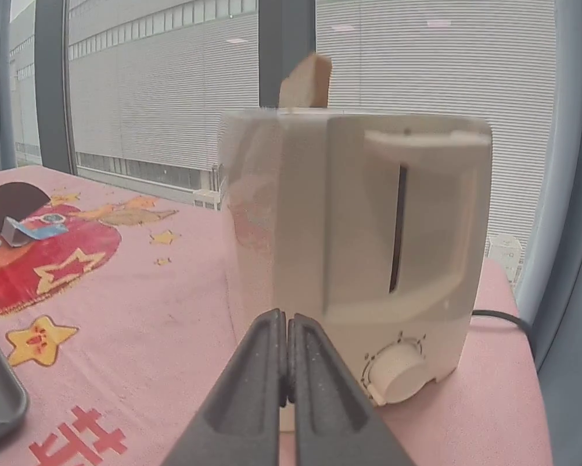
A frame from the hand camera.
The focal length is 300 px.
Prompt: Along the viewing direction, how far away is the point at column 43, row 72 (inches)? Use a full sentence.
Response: The camera sees the point at column 43, row 72 at a depth of 47.0 inches.

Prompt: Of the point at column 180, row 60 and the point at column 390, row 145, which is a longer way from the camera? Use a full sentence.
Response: Of the point at column 180, row 60 and the point at column 390, row 145, the one sitting further away is the point at column 180, row 60.

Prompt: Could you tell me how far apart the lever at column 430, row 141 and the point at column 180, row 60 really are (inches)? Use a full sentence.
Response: The vector from the lever at column 430, row 141 to the point at column 180, row 60 has a length of 38.6 inches.

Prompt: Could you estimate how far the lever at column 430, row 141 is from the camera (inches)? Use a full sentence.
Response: Looking through the camera, the lever at column 430, row 141 is about 4.5 inches away.

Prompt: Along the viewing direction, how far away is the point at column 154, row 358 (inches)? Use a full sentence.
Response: From the lens, the point at column 154, row 358 is about 7.9 inches away.

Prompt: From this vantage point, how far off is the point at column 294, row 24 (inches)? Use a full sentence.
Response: The point at column 294, row 24 has a depth from the camera of 22.6 inches.

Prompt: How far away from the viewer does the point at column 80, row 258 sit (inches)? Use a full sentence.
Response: The distance from the camera to the point at column 80, row 258 is 12.4 inches.

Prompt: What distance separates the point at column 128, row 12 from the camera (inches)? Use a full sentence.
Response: The point at column 128, row 12 has a depth from the camera of 34.7 inches.

